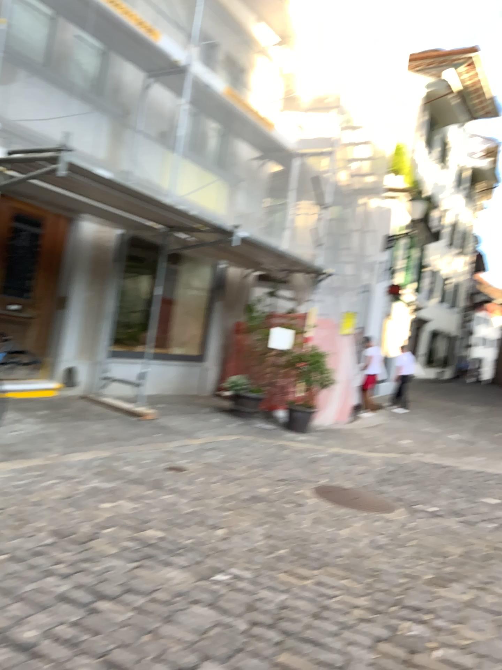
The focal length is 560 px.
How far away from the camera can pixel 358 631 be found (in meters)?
2.55

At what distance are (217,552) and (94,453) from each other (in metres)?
2.08

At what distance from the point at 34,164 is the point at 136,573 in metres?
3.18

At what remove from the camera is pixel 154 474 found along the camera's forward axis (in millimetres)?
4562

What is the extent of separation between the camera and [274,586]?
9.43ft

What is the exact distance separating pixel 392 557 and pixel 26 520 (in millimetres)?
2222

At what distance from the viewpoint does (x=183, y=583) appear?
9.07ft

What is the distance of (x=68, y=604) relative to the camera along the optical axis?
8.01ft

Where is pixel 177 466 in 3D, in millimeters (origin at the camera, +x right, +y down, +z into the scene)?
(-634, 1212, 4898)

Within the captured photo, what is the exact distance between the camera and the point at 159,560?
2.99 metres

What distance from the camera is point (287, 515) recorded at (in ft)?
13.1

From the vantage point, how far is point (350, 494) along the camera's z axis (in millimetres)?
4699

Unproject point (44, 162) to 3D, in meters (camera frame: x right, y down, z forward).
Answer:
(-1.64, -1.32, 4.45)

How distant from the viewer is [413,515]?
4305mm

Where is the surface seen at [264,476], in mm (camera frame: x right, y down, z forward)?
(125, 1320, 4961)
